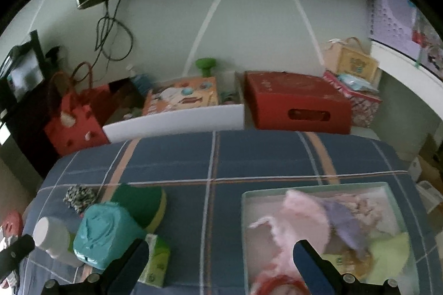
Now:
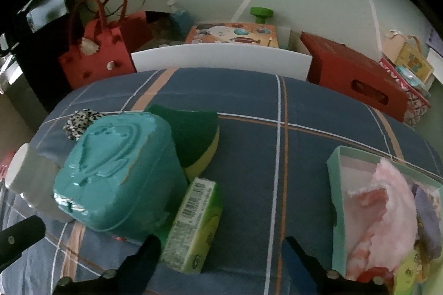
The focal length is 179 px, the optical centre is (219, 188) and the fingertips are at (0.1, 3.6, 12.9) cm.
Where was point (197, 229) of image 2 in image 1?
[150, 260]
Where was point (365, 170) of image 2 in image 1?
[276, 201]
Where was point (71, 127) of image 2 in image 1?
[69, 200]
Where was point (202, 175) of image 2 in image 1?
[158, 229]
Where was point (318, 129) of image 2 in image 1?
[240, 177]
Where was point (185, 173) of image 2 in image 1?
[145, 231]
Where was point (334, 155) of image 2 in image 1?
[242, 200]
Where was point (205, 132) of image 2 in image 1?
[153, 204]
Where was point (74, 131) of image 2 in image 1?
[72, 203]
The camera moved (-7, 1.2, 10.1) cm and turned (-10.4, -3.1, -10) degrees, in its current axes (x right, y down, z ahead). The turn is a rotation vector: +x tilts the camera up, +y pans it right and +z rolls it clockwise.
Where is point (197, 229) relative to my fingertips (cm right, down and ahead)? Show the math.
In image 1: (150, 260)
Lens distortion: too large to triangulate
Depth ~ 10.9 cm
Right of the camera = (x - centre x) * depth / focal length = (197 - 219) * 10.9 / 179 = -1.3 cm
Down from the camera = (y - centre y) * depth / focal length = (229 - 188) * 10.9 / 179 = 2.5 cm
Offset = (right, down, depth) - fingertips = (-1.3, 2.5, 10.9) - (0.1, 3.6, 12.9) = (-1.4, -1.1, -2.0) cm
Would closing now pinch that exact spot? maybe
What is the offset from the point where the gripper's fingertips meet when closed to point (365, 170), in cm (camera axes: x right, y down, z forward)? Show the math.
In image 1: (276, 201)
Lens distortion: too large to triangulate
Depth ~ 16.5 cm
Right of the camera ~ 18.0 cm
Down from the camera ~ -2.3 cm
Offset = (right, down, depth) - fingertips = (18.0, -2.3, 16.5) - (0.1, 3.6, 12.9) = (17.9, -5.9, 3.6) cm
Would closing now pinch that exact spot? no
